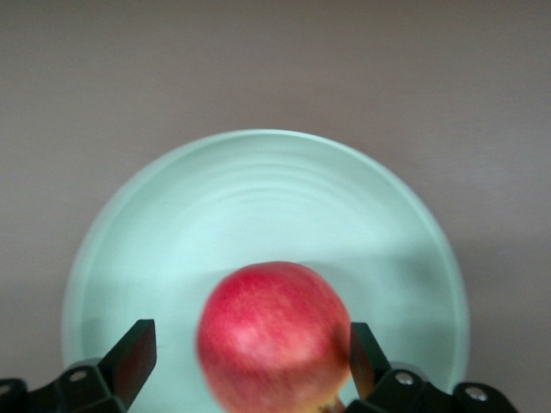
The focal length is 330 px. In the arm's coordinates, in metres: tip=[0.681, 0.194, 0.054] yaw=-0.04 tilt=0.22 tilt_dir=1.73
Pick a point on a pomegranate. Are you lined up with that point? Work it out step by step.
Pomegranate: pixel (274, 330)
Spot straight below the gripper: (255, 329)
Gap right in the image: about 0.011 m
Gap up in the image: about 0.004 m
Image right, in the arm's axes = (cos(yaw), sin(yaw)) = (cos(-0.04), sin(-0.04)) = (0.999, -0.040)
Image up, in the arm's axes = (-sin(yaw), cos(yaw)) = (0.040, 0.999)
Move = gap right * image right + gap up * image up = 0.011 * (0.999, -0.040) + 0.004 * (0.040, 0.999) = (0.011, 0.004) m
Target = tip + move = (0.681, 0.194) + (0.011, 0.004) = (0.692, 0.198) m
Length of the move = sqrt(0.011^2 + 0.004^2) = 0.012 m
Lined up (within 0.02 m)? 0.012 < 0.02, so yes
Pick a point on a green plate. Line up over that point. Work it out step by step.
Green plate: pixel (234, 200)
Spot straight below the gripper: (255, 329)
Gap right in the image: about -0.018 m
Gap up in the image: about 0.069 m
Image right, in the arm's axes = (cos(yaw), sin(yaw)) = (cos(-0.04), sin(-0.04)) = (0.999, -0.040)
Image up, in the arm's axes = (-sin(yaw), cos(yaw)) = (0.040, 0.999)
Move = gap right * image right + gap up * image up = -0.018 * (0.999, -0.040) + 0.069 * (0.040, 0.999) = (-0.015, 0.070) m
Target = tip + move = (0.681, 0.194) + (-0.015, 0.070) = (0.666, 0.264) m
Length of the move = sqrt((-0.015)^2 + 0.070^2) = 0.072 m
Lined up to begin with (within 0.02 m)? 0.072 >= 0.02, so no
